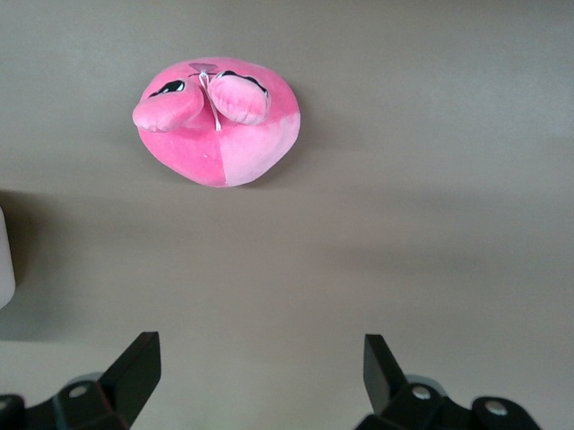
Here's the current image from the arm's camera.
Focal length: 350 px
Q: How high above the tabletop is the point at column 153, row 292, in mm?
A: 0 millimeters
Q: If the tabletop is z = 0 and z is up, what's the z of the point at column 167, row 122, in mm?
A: 209 millimeters
